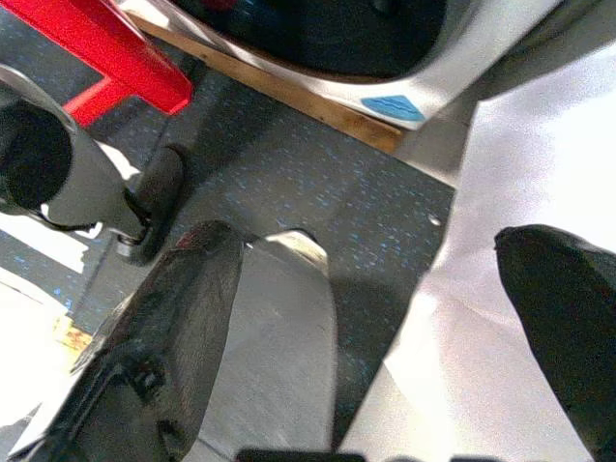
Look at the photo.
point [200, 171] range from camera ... 61 cm.
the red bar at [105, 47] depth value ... 43 cm.
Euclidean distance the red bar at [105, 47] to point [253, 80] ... 25 cm.
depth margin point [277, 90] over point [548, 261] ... 56 cm.
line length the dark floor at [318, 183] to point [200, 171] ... 19 cm.
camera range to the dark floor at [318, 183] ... 60 cm.
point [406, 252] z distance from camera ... 59 cm.
